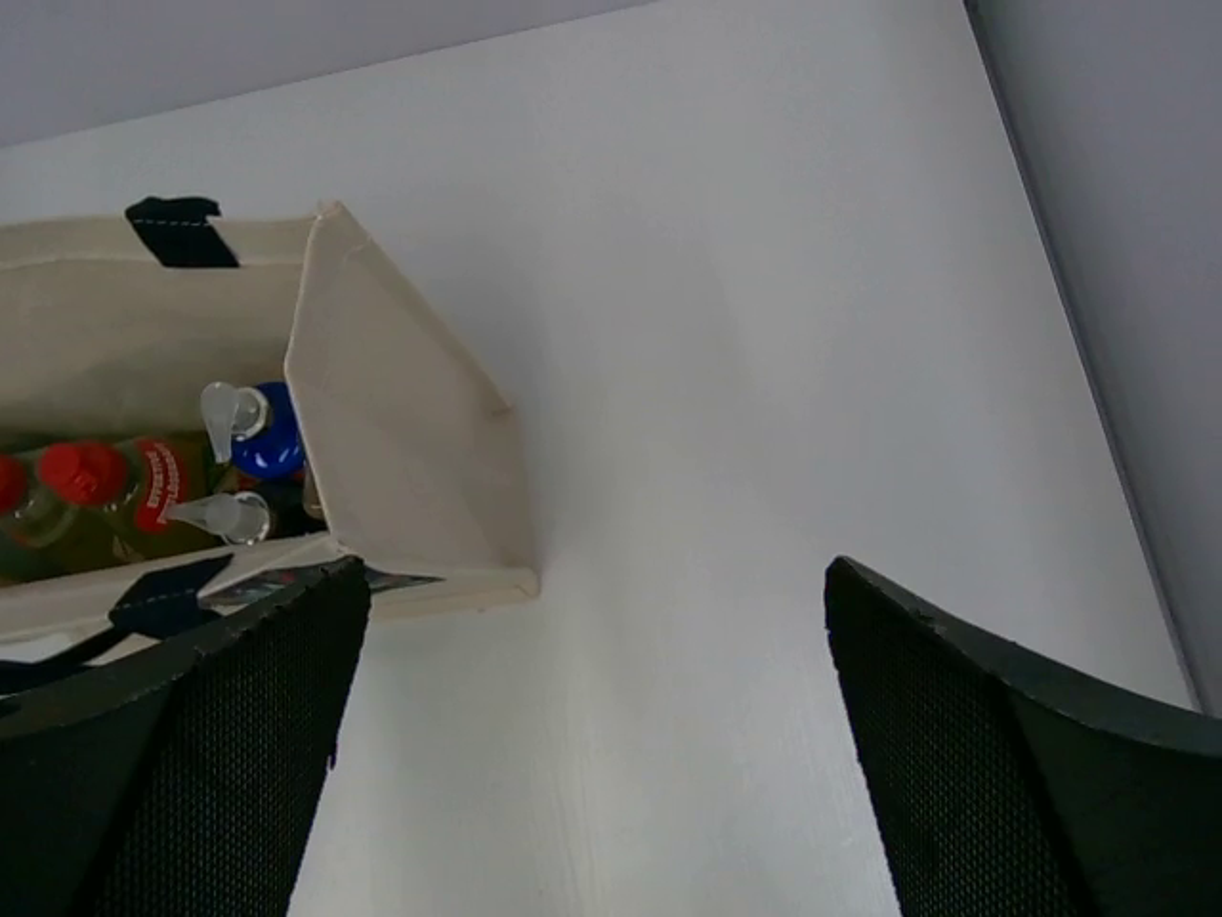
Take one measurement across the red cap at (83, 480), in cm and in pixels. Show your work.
Real span ≈ 3.0 cm
Edge pixels: (83, 442), (83, 505)
Apparent span = 505 − 442 = 63 px
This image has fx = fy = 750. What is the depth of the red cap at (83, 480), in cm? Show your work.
Depth = focal length × real span / apparent span = 750 × 3.0 / 63 = 35.7 cm
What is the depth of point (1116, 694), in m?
0.084
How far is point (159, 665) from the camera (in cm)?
9.0
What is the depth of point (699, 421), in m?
0.521
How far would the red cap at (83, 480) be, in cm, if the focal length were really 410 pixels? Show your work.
Depth = focal length × real span / apparent span = 410 × 3.0 / 63 = 19.5 cm
